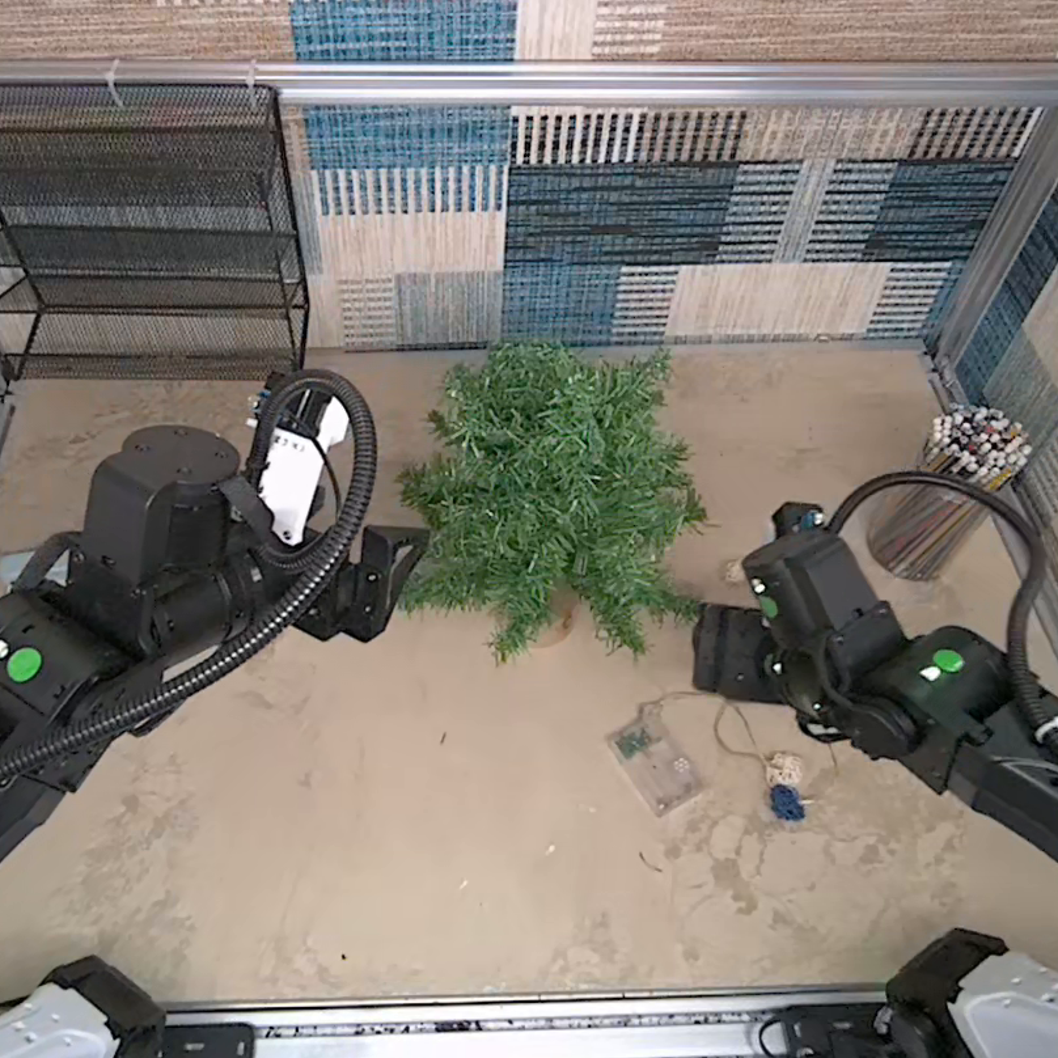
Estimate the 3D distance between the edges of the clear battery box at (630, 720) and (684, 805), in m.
0.085
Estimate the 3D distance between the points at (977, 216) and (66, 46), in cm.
99.2
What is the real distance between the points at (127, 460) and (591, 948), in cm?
59.2
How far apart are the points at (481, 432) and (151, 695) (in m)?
0.342
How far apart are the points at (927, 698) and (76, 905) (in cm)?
68.7
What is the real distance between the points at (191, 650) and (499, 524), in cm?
30.4
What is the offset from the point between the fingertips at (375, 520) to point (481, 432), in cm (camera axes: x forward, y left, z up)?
7.6, -7.4, 6.0
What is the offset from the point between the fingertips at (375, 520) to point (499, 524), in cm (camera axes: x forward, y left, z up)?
9.2, -8.9, -0.9
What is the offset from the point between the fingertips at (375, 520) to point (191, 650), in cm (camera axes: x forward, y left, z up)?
-15.2, 8.5, -5.7
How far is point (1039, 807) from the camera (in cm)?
50.6
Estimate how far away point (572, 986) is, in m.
0.794
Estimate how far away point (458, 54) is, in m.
0.968
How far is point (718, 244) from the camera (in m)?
1.165
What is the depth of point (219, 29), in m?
0.939
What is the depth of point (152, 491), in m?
0.450
